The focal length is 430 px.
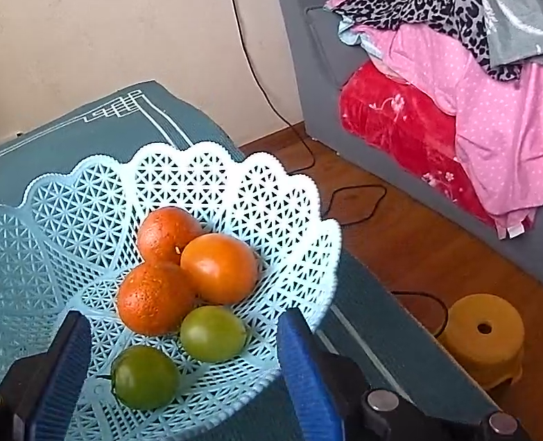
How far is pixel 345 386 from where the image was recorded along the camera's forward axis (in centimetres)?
8.7

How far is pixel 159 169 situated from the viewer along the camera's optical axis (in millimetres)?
274

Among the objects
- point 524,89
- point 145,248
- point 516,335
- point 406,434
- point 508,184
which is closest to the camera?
point 406,434

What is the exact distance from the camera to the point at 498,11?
32.68 inches

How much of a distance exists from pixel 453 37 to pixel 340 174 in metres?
0.721

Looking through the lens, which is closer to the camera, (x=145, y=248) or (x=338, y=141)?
(x=145, y=248)

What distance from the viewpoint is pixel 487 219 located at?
110.1cm

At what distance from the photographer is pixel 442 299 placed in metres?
1.065

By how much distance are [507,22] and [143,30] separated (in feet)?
3.859

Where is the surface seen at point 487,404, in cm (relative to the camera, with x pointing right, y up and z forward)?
(10.3, -8.2, 16.5)

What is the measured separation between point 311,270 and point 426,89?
1181 millimetres

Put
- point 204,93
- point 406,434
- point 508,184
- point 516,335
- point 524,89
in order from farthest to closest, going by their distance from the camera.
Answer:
point 204,93 → point 508,184 → point 524,89 → point 516,335 → point 406,434

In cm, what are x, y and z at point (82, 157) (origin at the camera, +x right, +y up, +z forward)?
(-19.4, 6.6, 40.7)

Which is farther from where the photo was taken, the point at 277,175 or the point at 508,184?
the point at 508,184

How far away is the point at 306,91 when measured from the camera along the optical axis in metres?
1.716

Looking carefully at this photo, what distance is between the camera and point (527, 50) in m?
0.801

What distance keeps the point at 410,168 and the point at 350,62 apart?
464mm

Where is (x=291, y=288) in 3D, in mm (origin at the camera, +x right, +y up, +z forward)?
(10, -32, 201)

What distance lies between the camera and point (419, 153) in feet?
4.127

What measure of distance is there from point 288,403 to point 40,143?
44.9 centimetres

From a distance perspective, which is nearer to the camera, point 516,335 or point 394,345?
point 394,345

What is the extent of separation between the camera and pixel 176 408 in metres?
0.160

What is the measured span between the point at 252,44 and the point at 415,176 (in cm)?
81.5
